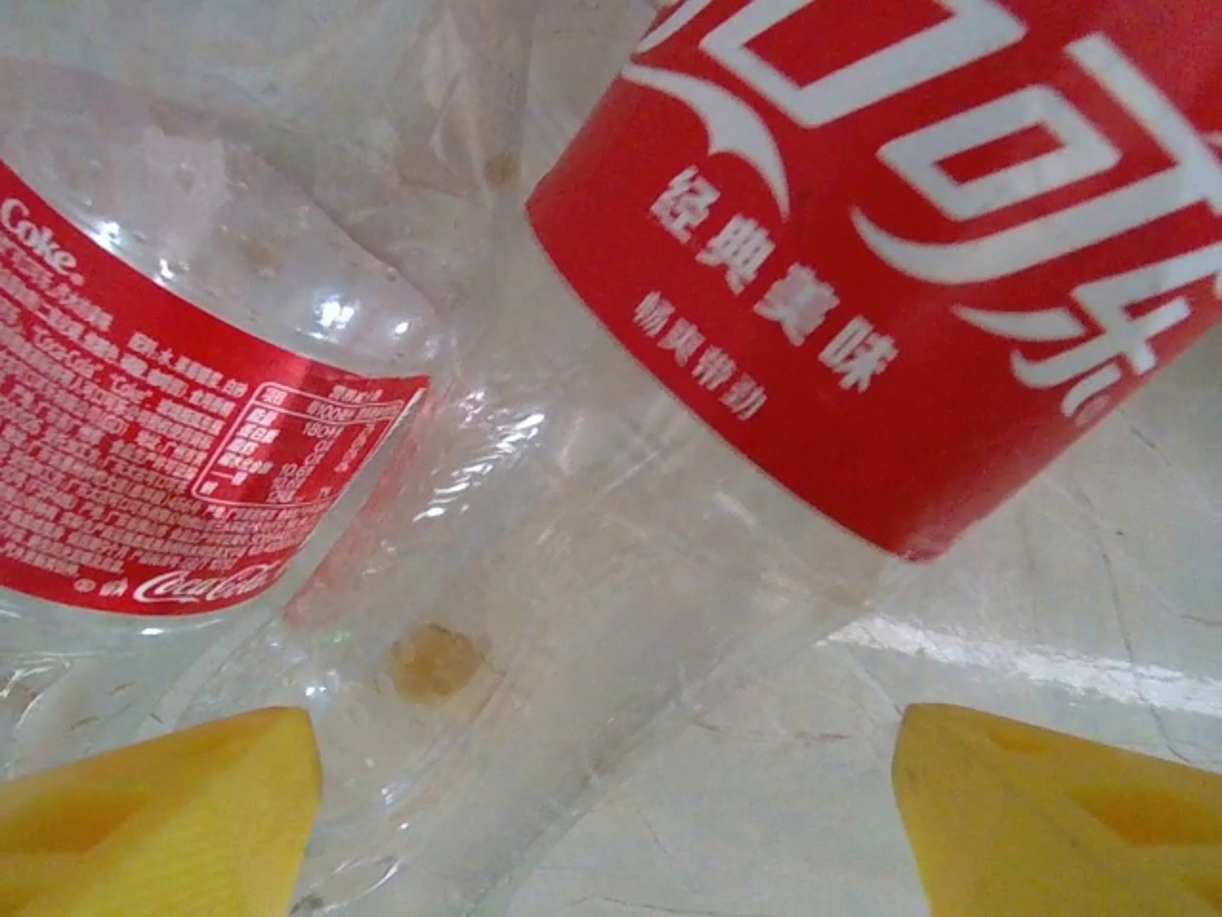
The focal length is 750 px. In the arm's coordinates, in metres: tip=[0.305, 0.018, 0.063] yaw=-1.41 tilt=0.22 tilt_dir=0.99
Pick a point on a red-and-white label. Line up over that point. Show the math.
Red-and-white label: at (176, 449)
Where the gripper would land: (647, 573)
Error right in the picture ≈ -0.049 m
Error up in the picture ≈ 0.038 m
Picture right, in the arm's axes = (cos(yaw), sin(yaw)) = (cos(-1.41), sin(-1.41)) = (0.160, -0.987)
Picture up, in the arm's axes = (-sin(yaw), cos(yaw)) = (0.987, 0.160)
Move = error right * picture right + error up * picture up = -0.049 * (0.160, -0.987) + 0.038 * (0.987, 0.160) = (0.030, 0.054) m
Goal = tip + move = (0.305, 0.018) + (0.030, 0.054) = (0.335, 0.072) m
Length of the move = sqrt(0.030^2 + 0.054^2) = 0.062 m
Lined up to begin with (within 0.02 m)? 0.062 >= 0.02, so no
